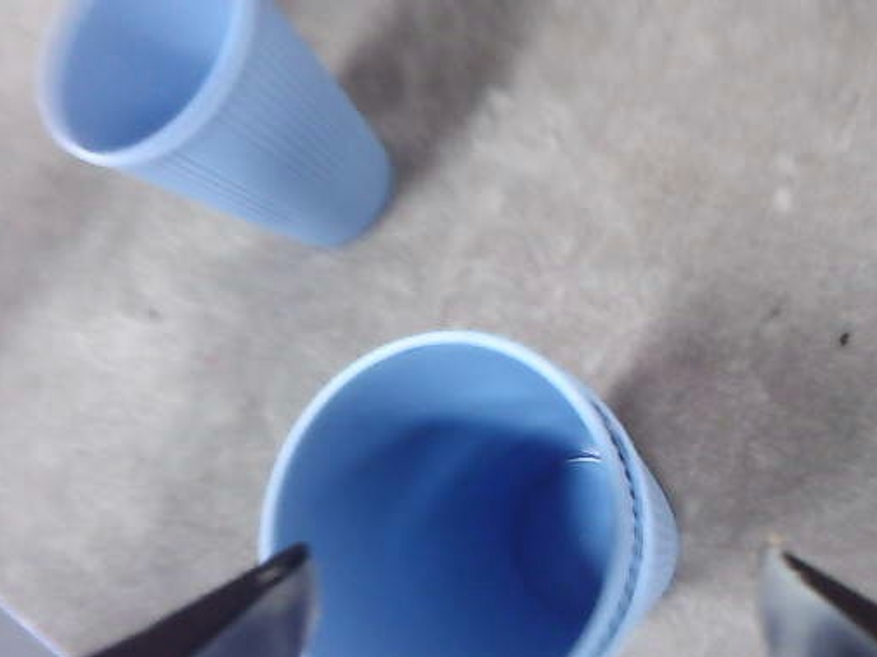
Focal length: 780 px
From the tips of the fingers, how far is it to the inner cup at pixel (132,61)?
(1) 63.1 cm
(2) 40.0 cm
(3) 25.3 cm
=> (3) 25.3 cm
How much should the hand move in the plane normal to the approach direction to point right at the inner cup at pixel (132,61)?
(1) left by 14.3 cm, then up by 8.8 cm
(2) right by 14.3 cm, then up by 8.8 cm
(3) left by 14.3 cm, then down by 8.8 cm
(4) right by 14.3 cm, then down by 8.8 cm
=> (1) left by 14.3 cm, then up by 8.8 cm
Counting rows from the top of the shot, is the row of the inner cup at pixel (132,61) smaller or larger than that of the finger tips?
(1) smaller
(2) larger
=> (1) smaller
